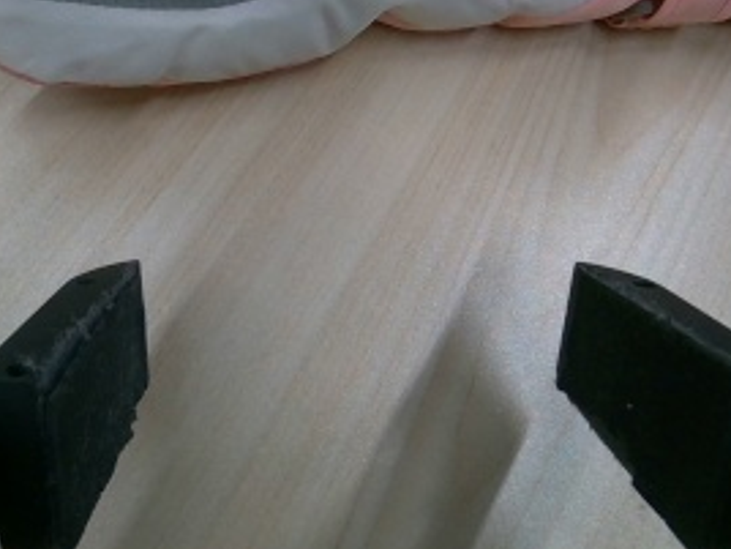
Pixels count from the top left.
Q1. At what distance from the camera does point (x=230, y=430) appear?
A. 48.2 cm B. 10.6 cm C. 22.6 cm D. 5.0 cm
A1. B

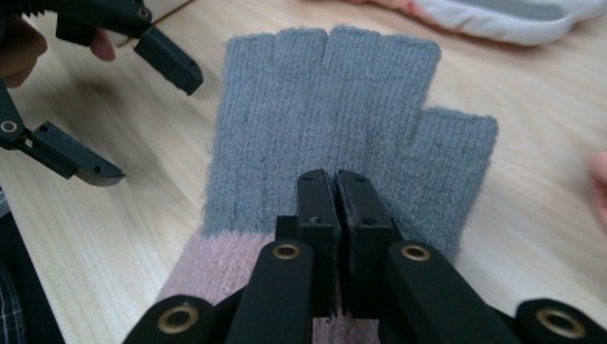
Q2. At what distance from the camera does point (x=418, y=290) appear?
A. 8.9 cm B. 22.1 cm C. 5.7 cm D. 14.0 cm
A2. C

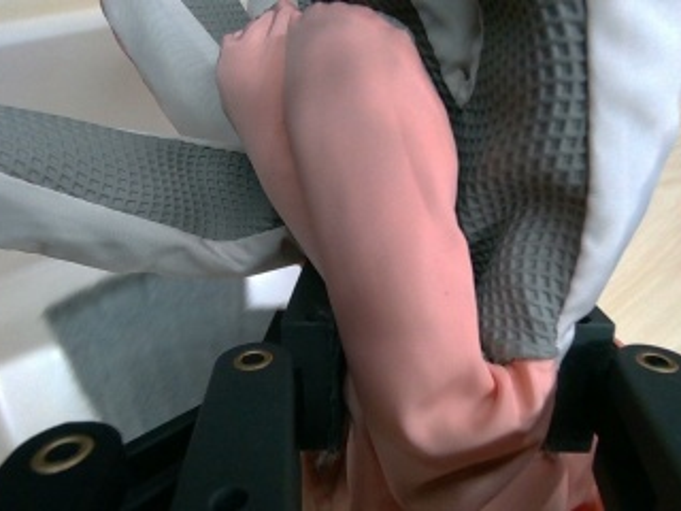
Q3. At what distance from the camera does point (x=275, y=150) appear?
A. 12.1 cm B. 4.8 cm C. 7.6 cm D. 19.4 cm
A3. C

